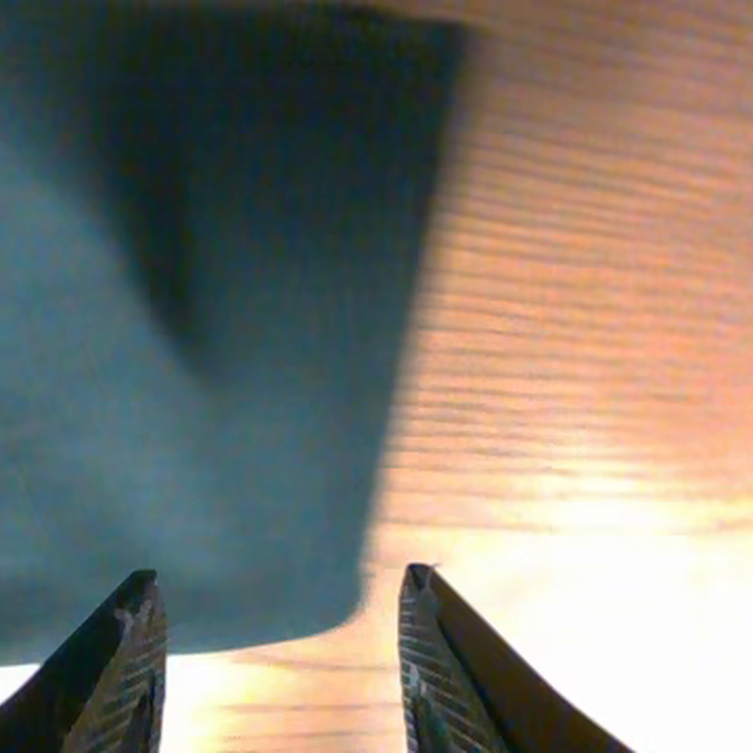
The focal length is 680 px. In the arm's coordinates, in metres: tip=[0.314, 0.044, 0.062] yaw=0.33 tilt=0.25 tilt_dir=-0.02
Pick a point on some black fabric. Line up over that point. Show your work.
Black fabric: at (21, 229)
Spot straight below the gripper: (204, 364)
Gap right in the picture ~ -0.035 m
Gap up in the picture ~ 0.035 m
Picture right, in the arm's axes = (cos(yaw), sin(yaw)) = (cos(0.33), sin(0.33)) = (0.946, 0.324)
Picture up, in the arm's axes = (-sin(yaw), cos(yaw)) = (-0.324, 0.946)
Move = gap right * picture right + gap up * picture up = -0.035 * (0.946, 0.324) + 0.035 * (-0.324, 0.946) = (-0.044, 0.022) m
Goal = tip + move = (0.314, 0.044) + (-0.044, 0.022) = (0.270, 0.066) m
Distance to move = sqrt((-0.044)**2 + 0.022**2) = 0.049 m
Lined up before the move (within 0.02 m)? 0.049 >= 0.02, so no
